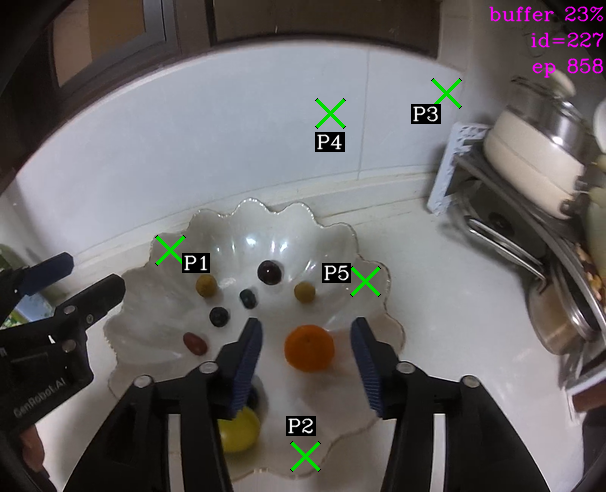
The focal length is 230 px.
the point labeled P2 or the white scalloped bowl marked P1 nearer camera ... point labeled P2
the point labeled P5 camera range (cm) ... 21.4
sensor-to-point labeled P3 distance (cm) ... 24.0
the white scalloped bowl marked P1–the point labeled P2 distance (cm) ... 25.3
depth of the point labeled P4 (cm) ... 24.3
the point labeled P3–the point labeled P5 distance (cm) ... 31.9
